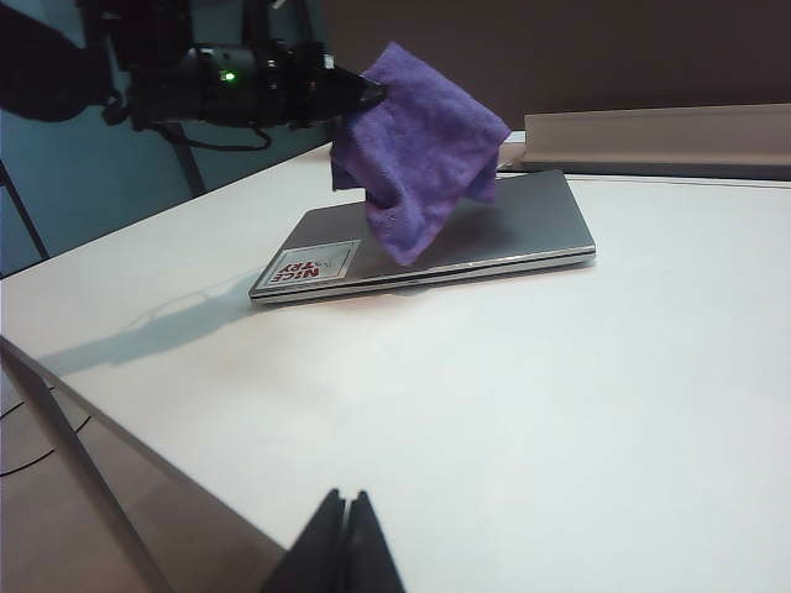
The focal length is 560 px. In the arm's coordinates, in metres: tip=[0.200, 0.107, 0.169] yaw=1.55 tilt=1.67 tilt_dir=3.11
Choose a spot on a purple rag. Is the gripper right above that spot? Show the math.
Purple rag: at (422, 151)
Where the gripper would land: below the image
Error right in the image ~ 0.011 m
Error up in the image ~ 0.435 m
Image right, in the arm's axes = (cos(yaw), sin(yaw)) = (cos(1.55), sin(1.55)) = (0.021, 1.000)
Image up, in the arm's axes = (-sin(yaw), cos(yaw)) = (-1.000, 0.021)
Move = error right * image right + error up * image up = 0.011 * (0.021, 1.000) + 0.435 * (-1.000, 0.021) = (-0.435, 0.020) m
New position = tip + move = (0.200, 0.107) + (-0.435, 0.020) = (-0.235, 0.127) m
Distance to move = sqrt((-0.435)**2 + 0.020**2) = 0.435 m
Lined up (within 0.02 m)? 0.435 >= 0.02, so no
